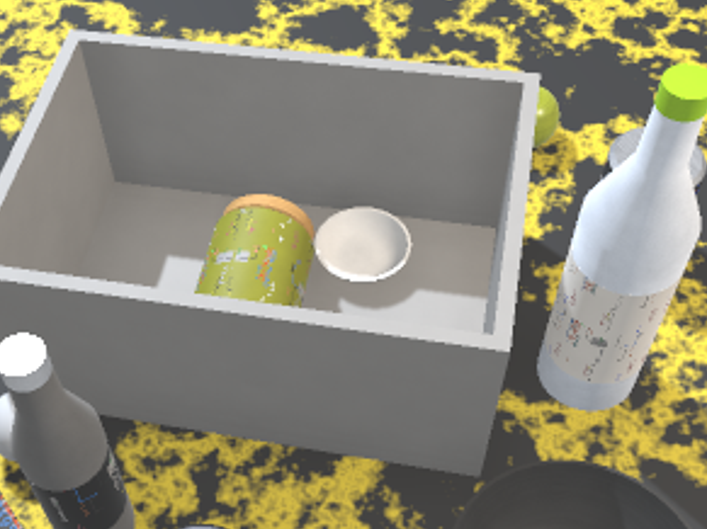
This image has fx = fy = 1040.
Comparing the surface at 314,331 and the surface at 338,168, the smaller distance from the camera belongs to the surface at 314,331.
From the viewpoint of this photo, the surface at 317,285 is 91 cm away.
In this image, the depth of the surface at 154,100 is roughly 90 cm.
The range from the camera to the surface at 49,90 is 82 cm.
The depth of the surface at 112,207 is 97 cm.
The z-distance from the camera to the surface at 95,496 is 68 cm.
The direct distance between the surface at 95,496 and the surface at 49,90 works out to 33 cm.
